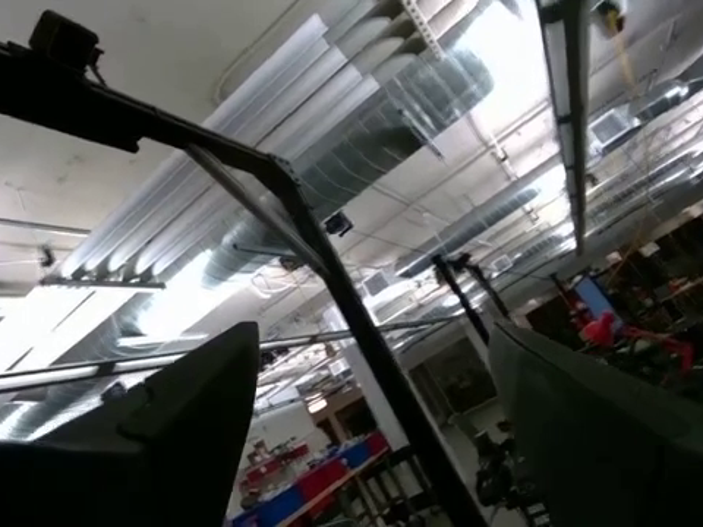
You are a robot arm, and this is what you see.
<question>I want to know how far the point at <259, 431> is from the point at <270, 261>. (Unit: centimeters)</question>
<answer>roughly 256.5 centimeters</answer>
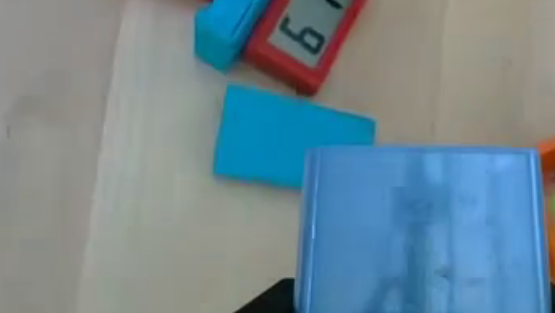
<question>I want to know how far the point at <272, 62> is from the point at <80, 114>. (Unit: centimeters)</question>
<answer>roughly 7.8 centimeters</answer>
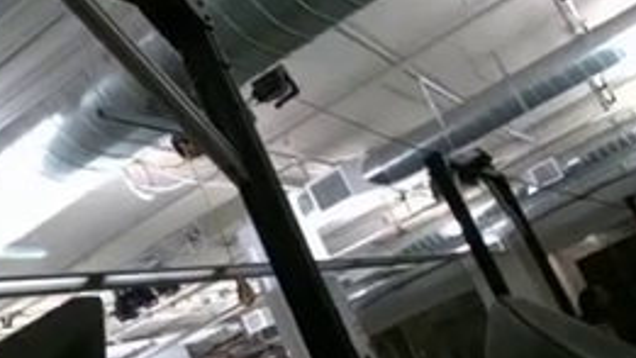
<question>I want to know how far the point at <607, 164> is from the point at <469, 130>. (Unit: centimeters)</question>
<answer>roughly 132.3 centimeters</answer>
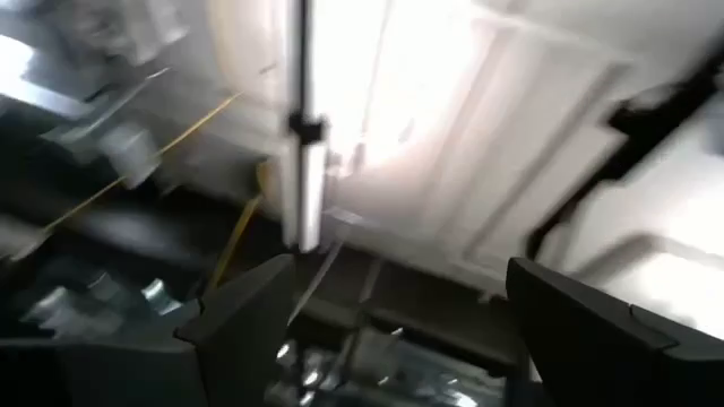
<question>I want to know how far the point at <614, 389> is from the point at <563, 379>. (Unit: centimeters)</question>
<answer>roughly 1.5 centimeters</answer>
